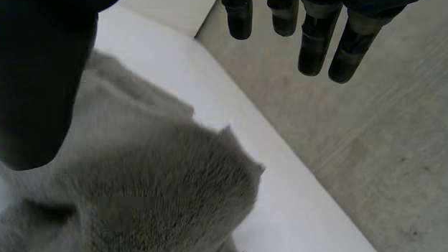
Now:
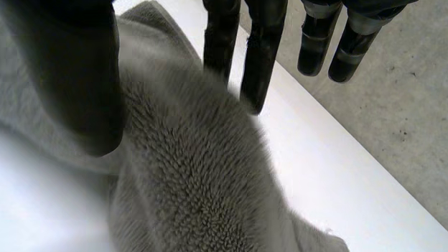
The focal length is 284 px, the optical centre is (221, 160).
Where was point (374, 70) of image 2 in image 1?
[382, 158]
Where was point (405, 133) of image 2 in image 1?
[415, 233]
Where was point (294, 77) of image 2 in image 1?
[293, 151]
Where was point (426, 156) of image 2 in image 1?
out of view
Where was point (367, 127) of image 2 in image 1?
[372, 218]
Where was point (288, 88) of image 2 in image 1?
[288, 167]
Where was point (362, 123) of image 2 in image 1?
[367, 213]
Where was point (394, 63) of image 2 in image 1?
[405, 154]
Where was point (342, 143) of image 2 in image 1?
[346, 238]
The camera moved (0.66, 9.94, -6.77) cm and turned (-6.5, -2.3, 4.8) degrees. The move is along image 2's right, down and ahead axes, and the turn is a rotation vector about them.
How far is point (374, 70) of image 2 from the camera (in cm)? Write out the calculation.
Match in image 1: (382, 158)
Lens distortion: small
Corrected for the turn = (382, 158) rotated by (6.5, 2.3, -4.8) degrees = (397, 111)
Shift in y = 111 - 70 = 41 px
Pixels from centre = 111 - 160 = -49 px
Depth = (focal length · move down - pixels from centre · move ahead) / shift = (284 · 9.94 - (-49) · (-6.77)) / 41 = (2822.96 - 331.73) / 41 = 2491.23 / 41 = 60.8 cm
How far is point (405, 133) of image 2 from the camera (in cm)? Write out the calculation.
Match in image 1: (415, 233)
Lens distortion: small
Corrected for the turn = (415, 233) rotated by (6.5, 2.3, -4.8) degrees = (432, 184)
Shift in y = 184 - 133 = 51 px
Pixels from centre = 184 - 160 = 24 px
Depth = (focal length · move down - pixels from centre · move ahead) / shift = (284 · 9.94 - 24 · (-6.77)) / 51 = (2822.96 - (-162.48)) / 51 = 2985.44 / 51 = 58.5 cm
